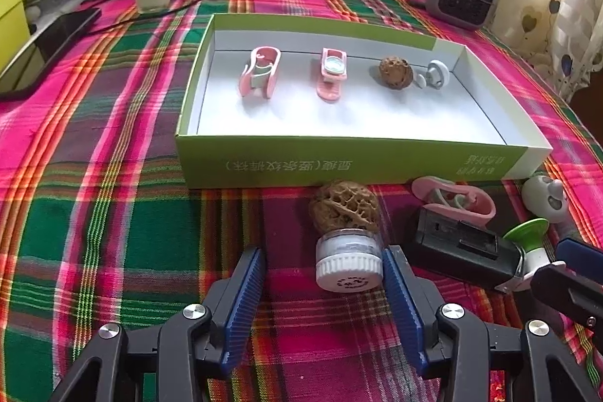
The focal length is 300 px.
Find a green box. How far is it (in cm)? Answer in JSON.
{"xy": [469, 130], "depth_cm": 22.2}
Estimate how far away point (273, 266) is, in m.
0.127
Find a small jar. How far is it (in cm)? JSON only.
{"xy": [350, 253], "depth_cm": 11.1}
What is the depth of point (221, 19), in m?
0.205
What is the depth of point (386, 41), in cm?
24.7
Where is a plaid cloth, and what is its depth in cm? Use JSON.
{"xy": [69, 224], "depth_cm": 11.3}
